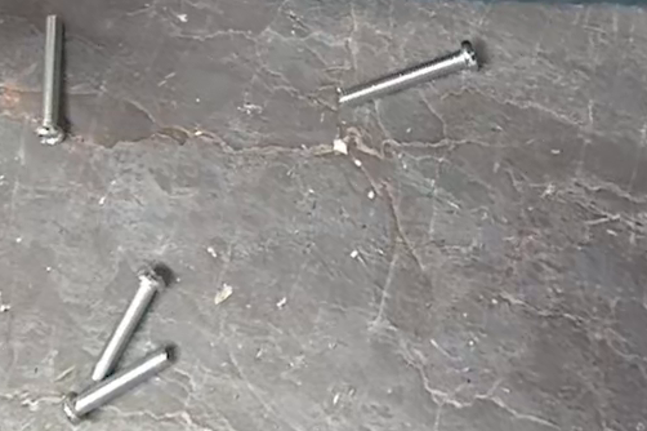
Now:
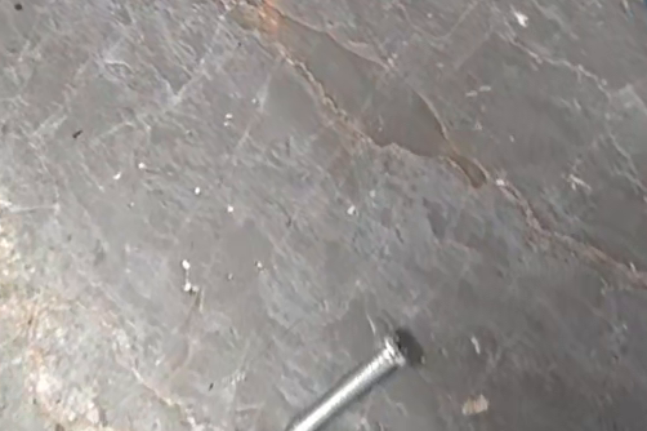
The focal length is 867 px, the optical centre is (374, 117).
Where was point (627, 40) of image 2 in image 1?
out of view
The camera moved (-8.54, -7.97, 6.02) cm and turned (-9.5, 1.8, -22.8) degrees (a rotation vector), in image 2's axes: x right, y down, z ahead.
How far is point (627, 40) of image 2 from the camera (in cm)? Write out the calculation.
In image 1: out of view, so can't triangulate
Depth ≈ 21.9 cm
